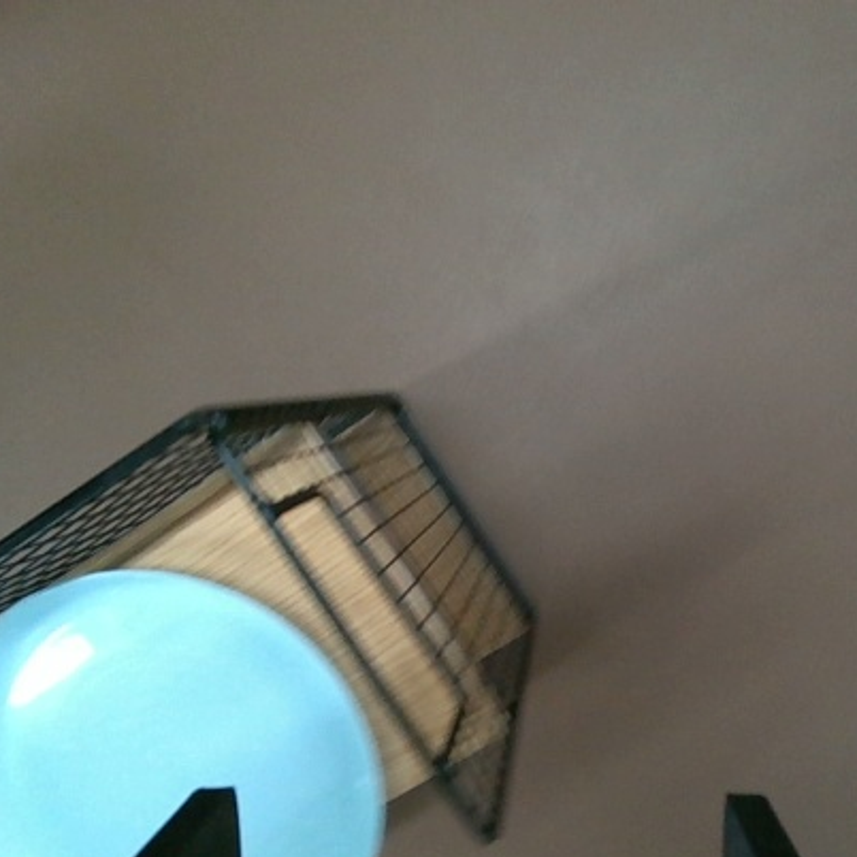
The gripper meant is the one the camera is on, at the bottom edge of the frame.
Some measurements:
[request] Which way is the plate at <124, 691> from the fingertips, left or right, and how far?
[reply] 15.0 cm left, roughly.
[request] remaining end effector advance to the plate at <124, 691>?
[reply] Approx. 15.1 cm.
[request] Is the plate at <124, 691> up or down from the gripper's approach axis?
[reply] Move down.
